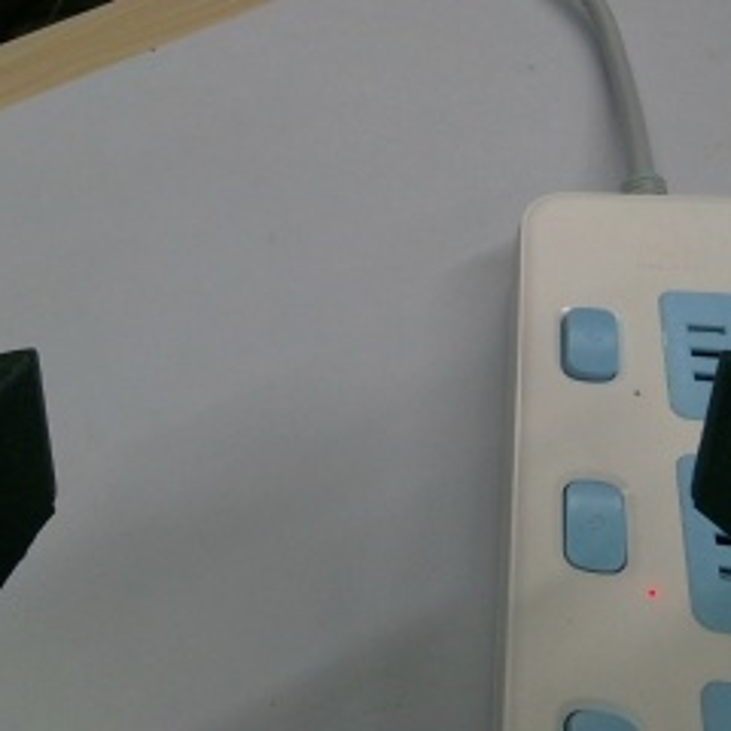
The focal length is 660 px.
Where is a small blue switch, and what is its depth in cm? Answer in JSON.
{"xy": [589, 330], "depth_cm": 14.8}
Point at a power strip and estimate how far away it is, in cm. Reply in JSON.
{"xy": [659, 641], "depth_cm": 11.5}
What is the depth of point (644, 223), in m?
0.166
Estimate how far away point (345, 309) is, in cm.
20.1
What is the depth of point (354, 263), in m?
0.210
